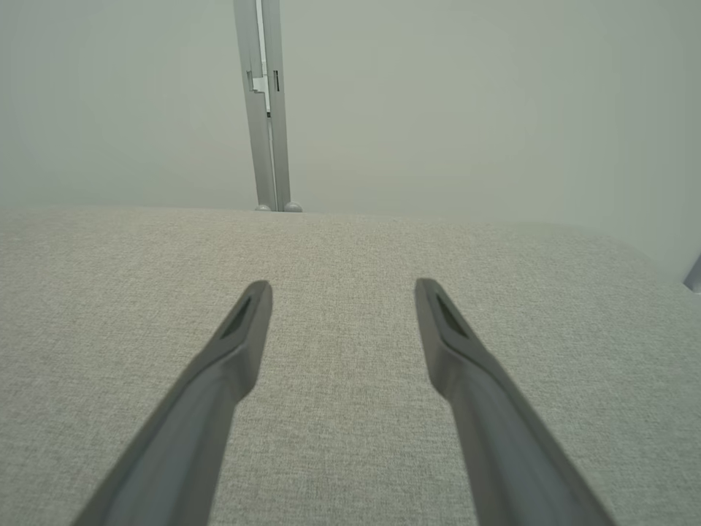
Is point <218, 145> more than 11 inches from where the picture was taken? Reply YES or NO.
YES.
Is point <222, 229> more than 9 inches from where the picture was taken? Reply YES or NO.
YES.
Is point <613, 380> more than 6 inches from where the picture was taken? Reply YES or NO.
YES.
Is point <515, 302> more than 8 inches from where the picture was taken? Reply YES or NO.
YES.
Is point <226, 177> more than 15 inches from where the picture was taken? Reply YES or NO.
YES.
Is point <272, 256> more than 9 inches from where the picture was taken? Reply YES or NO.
YES.
